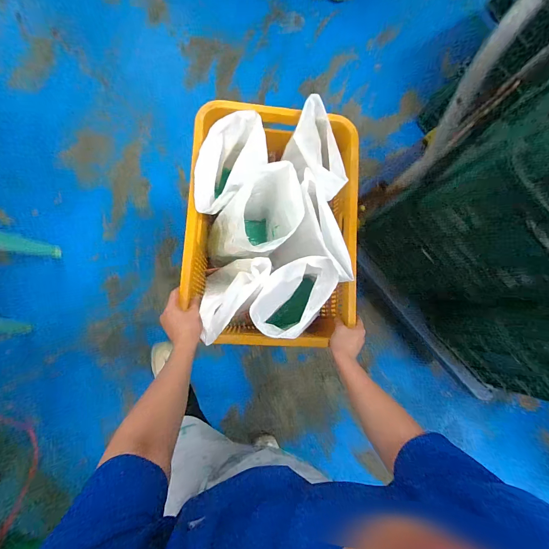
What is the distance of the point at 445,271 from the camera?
81.6cm

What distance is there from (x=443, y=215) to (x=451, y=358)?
0.604 meters

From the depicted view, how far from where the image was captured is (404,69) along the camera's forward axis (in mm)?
1261

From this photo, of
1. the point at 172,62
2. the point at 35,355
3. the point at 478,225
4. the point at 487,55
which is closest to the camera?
the point at 487,55

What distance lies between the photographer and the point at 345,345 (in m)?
0.555

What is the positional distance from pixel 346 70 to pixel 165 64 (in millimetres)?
807

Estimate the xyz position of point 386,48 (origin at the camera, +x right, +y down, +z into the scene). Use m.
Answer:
(0.499, -0.998, 1.281)

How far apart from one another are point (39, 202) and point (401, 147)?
4.926 feet

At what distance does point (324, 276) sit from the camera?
592mm

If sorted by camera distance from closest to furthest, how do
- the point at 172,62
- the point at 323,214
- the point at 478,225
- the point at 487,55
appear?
the point at 487,55 < the point at 323,214 < the point at 478,225 < the point at 172,62

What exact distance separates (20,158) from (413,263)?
1555 millimetres

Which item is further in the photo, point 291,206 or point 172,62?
point 172,62

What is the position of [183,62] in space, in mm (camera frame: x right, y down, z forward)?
(-393, -920, 1257)

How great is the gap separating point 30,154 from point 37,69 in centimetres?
35.9

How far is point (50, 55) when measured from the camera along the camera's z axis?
47.75 inches

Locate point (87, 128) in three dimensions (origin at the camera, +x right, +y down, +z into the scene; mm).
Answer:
(-803, -626, 1244)

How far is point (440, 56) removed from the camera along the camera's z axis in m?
1.200

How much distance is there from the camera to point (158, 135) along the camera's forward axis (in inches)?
47.74

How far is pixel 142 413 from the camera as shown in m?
0.363

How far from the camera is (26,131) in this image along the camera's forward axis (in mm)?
1201

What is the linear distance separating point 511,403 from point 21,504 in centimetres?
194.0

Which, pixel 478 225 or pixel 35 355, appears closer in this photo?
pixel 478 225
